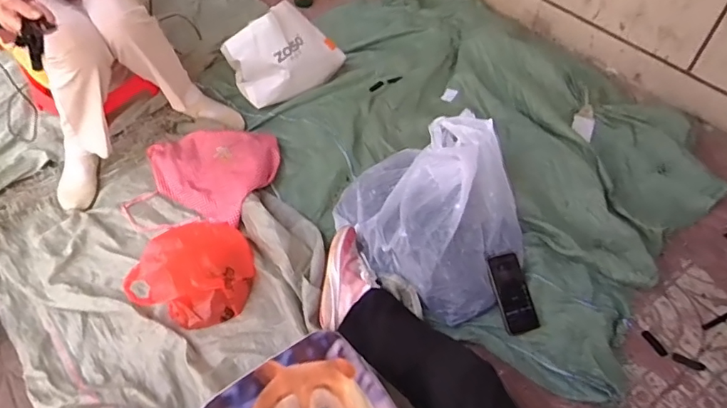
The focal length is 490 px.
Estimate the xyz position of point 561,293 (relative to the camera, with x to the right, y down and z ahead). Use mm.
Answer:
(441, 199, 1109)

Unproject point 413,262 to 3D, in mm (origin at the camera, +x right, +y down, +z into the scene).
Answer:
(104, 121, 1026)

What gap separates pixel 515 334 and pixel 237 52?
1014 millimetres

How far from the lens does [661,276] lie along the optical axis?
115.5cm

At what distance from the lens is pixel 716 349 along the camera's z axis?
104.6 centimetres

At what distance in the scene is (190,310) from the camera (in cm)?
104.9

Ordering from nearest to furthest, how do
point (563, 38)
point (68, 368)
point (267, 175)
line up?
1. point (68, 368)
2. point (267, 175)
3. point (563, 38)

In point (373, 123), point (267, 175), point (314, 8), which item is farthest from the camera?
point (314, 8)

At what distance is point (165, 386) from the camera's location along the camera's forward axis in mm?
980

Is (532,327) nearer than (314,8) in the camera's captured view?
Yes

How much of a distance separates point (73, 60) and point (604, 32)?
4.981ft

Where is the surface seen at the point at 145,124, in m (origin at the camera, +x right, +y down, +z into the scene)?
(-0.649, -0.237, 1.445)

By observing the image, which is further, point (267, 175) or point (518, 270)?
point (267, 175)

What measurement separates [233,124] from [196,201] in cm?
27.5

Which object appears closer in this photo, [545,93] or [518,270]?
[518,270]

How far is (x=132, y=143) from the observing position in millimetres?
1378

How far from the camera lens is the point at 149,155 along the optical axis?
4.356 feet

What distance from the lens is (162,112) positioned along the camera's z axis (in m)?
1.47

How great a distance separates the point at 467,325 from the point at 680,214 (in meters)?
0.69

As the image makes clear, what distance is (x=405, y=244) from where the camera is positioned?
1.02 metres

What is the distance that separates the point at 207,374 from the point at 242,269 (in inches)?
9.36

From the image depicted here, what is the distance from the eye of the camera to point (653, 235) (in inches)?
46.17

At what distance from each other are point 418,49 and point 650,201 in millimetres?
855
